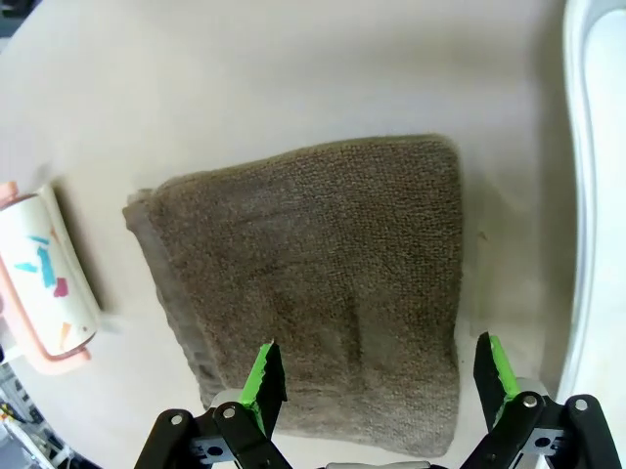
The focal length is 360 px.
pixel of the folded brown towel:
314,275
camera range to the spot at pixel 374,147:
12.2 cm
